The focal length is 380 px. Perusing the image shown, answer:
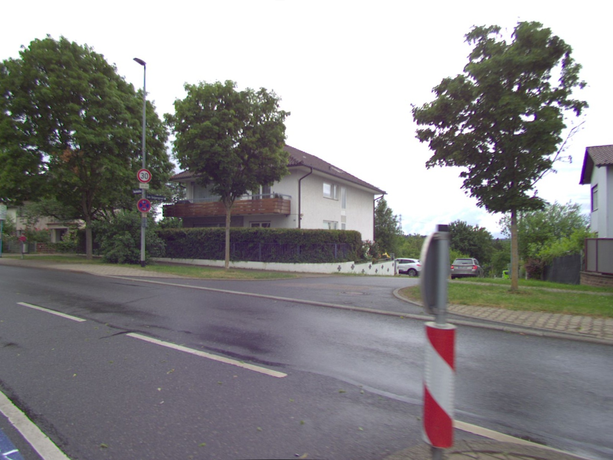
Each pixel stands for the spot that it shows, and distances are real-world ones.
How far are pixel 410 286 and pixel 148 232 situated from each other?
40.9 ft

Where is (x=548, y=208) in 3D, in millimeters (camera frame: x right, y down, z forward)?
(6296, -542, 10403)

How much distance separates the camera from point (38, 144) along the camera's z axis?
1771 centimetres

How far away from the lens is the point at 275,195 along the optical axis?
2350 centimetres

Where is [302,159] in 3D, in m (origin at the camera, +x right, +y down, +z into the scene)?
(-0.36, -5.03, 28.08)

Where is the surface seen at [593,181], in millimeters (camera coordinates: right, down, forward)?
(18956, -3084, 26586)

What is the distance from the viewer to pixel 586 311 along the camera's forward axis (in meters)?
6.99

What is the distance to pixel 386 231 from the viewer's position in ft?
142

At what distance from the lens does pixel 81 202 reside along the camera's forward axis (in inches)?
826

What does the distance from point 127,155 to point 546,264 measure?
25.6 meters

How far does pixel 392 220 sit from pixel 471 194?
34.2m

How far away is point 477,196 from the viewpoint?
11.2 meters

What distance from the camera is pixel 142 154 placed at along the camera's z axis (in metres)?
22.0

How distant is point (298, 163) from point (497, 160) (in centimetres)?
1391

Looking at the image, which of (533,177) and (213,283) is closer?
(533,177)

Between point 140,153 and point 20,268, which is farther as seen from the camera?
point 140,153

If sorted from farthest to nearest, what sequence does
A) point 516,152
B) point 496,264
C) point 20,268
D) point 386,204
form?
point 496,264 → point 386,204 → point 20,268 → point 516,152

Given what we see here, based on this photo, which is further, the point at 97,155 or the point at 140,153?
the point at 140,153

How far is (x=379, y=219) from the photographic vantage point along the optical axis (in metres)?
44.3

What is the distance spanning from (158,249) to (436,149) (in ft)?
47.5

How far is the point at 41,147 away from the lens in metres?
21.0

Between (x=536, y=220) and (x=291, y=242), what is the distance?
24687 millimetres

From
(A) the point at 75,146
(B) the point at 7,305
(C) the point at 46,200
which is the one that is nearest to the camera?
(B) the point at 7,305
